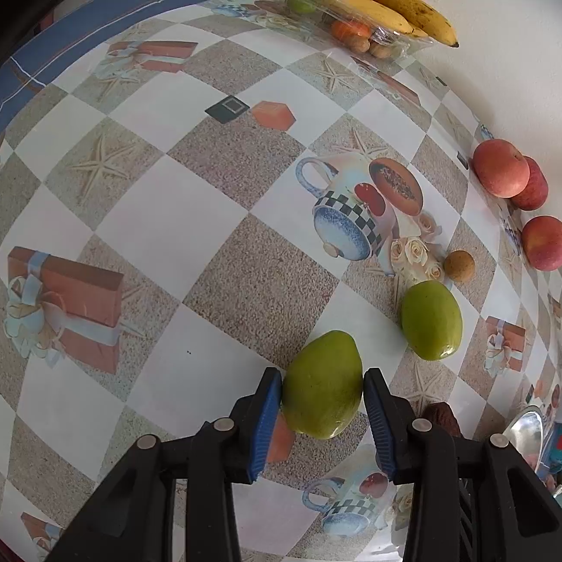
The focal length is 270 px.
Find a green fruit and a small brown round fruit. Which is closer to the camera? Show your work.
Green fruit: pixel (323, 381), depth: about 11.4 cm
Small brown round fruit: pixel (460, 266), depth: about 17.4 cm
Compare the depths: 11.4 < 17.4
Closer: green fruit
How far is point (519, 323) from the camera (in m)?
0.235
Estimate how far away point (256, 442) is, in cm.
7.2
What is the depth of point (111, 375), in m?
0.097
